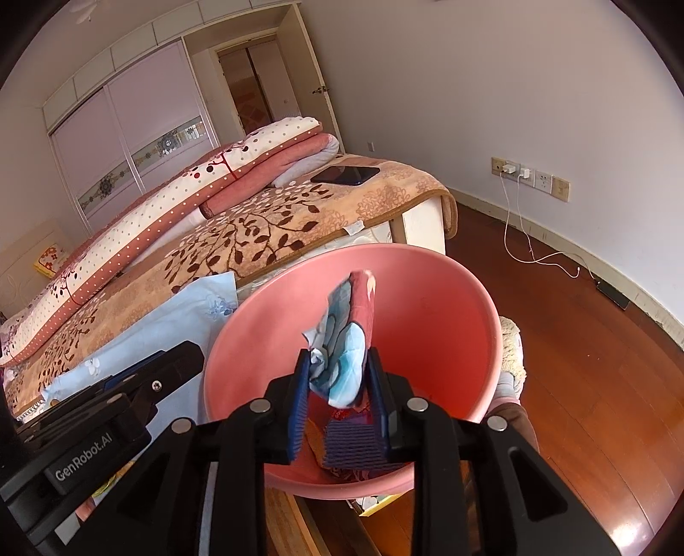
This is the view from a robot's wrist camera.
The spot at <355, 259> appears at a camera distance of 10.5 in.
Comparing the spot at <452, 87> and the spot at <271, 91>, the more distant object is the spot at <271, 91>.
Of the spot at <319, 287> and the spot at <156, 158>, the more distant from the viewpoint is the spot at <156, 158>.
The spot at <500, 346> sits 5.1 in from the camera.
The spot at <424, 454> appears at a camera distance of 2.2 in.
